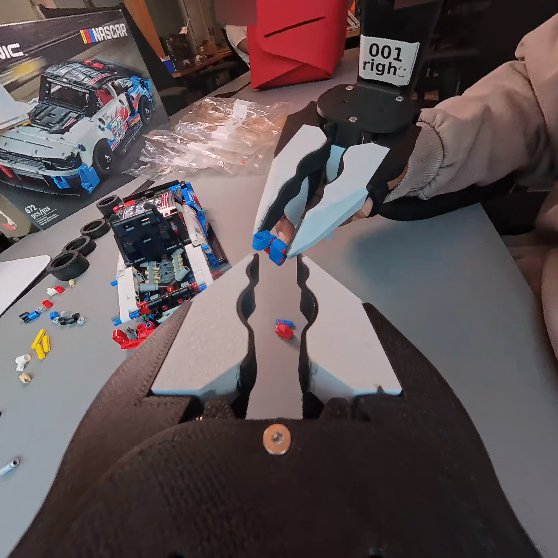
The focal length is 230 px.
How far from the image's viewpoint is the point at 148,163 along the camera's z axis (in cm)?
56.2

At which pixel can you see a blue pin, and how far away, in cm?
[285,322], 21.7 cm

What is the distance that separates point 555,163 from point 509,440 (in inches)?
12.63

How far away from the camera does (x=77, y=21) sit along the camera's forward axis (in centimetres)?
41.5

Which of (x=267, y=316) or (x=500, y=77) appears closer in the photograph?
(x=267, y=316)

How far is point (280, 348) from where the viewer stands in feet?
0.675

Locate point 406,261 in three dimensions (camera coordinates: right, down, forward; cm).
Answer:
(13.4, -1.8, 24.6)

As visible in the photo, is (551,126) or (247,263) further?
(551,126)

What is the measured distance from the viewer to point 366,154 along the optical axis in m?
0.158

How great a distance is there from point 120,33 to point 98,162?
25.3 cm

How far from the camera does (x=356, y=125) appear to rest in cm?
16.7

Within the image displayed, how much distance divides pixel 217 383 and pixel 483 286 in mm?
249

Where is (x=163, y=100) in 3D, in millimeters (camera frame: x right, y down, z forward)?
(-414, -639, 839)

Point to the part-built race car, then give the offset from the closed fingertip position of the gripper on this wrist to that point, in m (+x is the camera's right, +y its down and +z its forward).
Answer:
[163,256], offset (-0.136, -0.012, 0.122)

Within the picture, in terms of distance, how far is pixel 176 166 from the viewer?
50.3 cm

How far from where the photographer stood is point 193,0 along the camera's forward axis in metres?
4.500

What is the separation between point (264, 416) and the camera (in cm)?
17.2

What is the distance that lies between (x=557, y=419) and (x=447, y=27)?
3.621 meters

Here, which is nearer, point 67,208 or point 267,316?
point 267,316

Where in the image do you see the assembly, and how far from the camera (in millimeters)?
(260, 241), 140 millimeters
